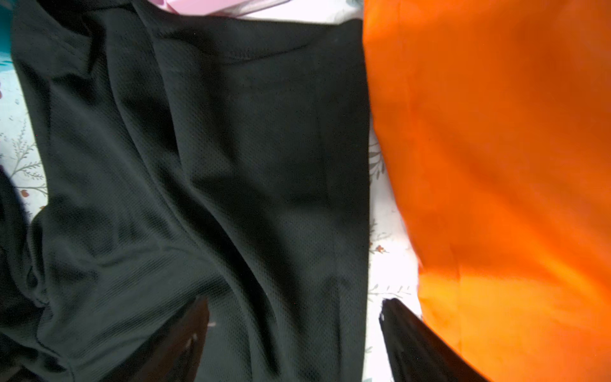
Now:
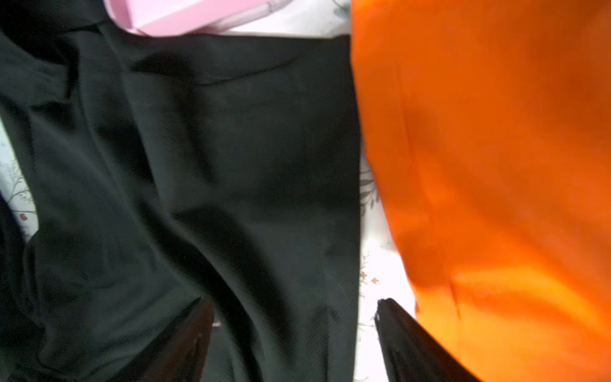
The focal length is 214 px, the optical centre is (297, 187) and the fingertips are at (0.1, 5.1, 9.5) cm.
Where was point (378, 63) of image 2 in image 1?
[387, 46]
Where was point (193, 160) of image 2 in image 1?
[215, 130]
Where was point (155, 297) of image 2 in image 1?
[166, 273]
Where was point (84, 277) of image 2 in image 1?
[91, 254]
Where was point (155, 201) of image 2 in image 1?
[177, 169]
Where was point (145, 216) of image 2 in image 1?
[167, 184]
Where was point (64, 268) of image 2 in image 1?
[72, 244]
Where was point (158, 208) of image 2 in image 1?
[180, 177]
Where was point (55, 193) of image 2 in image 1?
[68, 167]
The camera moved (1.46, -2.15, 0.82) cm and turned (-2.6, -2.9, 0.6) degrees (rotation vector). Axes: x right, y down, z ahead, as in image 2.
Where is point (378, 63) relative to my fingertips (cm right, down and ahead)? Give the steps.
In image 1: (387, 46)
Lens distortion: small, but non-square pixels can throw off triangulation
Depth: about 9.7 cm
Right of the camera: about 3.7 cm
Down from the camera: about -5.2 cm
From the fingertips = (right, down, depth) - fingertips = (3.7, -5.2, 9.7) - (0.1, 5.1, 9.5) = (3.6, -10.3, 0.2) cm
Between the fingers? no
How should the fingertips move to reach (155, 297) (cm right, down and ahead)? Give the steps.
In image 1: (166, 273)
Lens distortion: small
Without the rotation = (166, 273) rotated by (2.6, 2.9, -0.6) degrees = (183, 261)
Disparity in y = 261 - 297 = -36 px
Pixels from centre = 261 - 187 = 74 px
Depth = (focal length * move down - pixels from centre * move ahead) / disparity = (214 * (-2.15) - 74 * 0.82) / (-36) = (-460.1 - 60.68) / (-36) = -520.78 / (-36) = 14.5 cm
Right of the camera: about -9.6 cm
Down from the camera: about 6.9 cm
From the fingertips = (right, down, depth) - fingertips = (-9.6, 6.9, 14.5) - (0.1, 5.1, 9.5) = (-9.7, 1.8, 5.0) cm
Between the fingers? no
